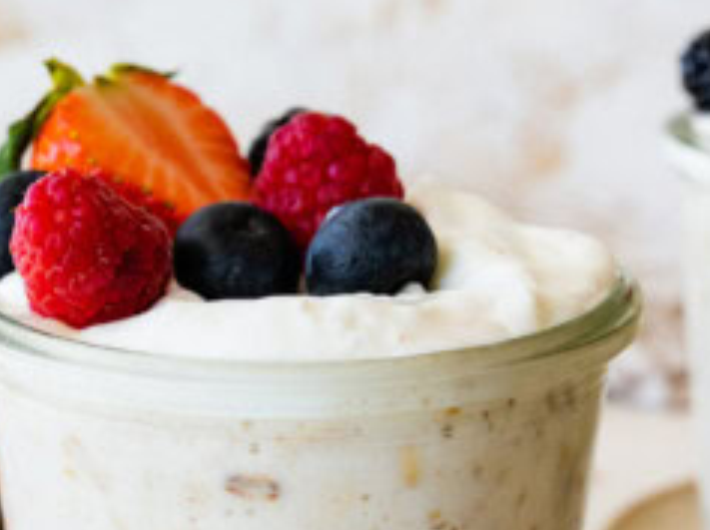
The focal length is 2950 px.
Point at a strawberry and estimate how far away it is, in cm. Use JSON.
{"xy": [130, 139], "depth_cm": 40.6}
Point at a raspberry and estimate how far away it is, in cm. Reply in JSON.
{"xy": [88, 250], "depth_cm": 37.0}
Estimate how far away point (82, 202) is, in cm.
37.2
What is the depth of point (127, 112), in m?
0.41
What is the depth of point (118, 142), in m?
0.41
